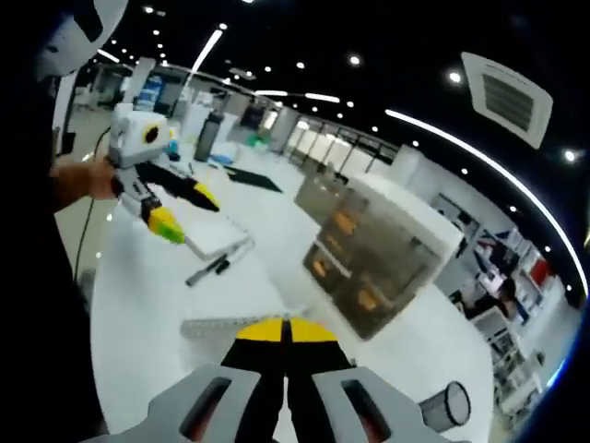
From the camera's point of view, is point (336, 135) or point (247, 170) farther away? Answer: Point (336, 135).
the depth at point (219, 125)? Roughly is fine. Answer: 28 in.
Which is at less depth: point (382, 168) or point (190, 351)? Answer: Point (190, 351).
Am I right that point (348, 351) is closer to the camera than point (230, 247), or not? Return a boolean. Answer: True
